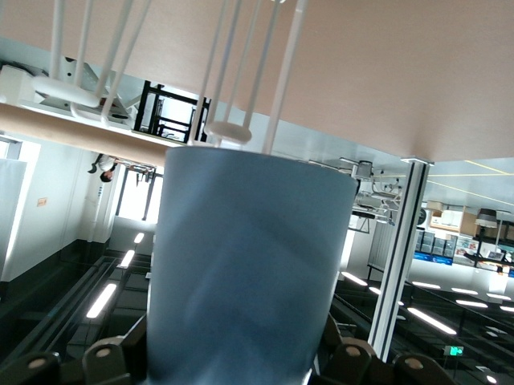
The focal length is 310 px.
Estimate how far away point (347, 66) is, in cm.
37.0
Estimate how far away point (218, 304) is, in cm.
10.1
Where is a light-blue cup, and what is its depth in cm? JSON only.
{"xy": [252, 226], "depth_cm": 9.8}
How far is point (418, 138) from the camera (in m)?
0.59
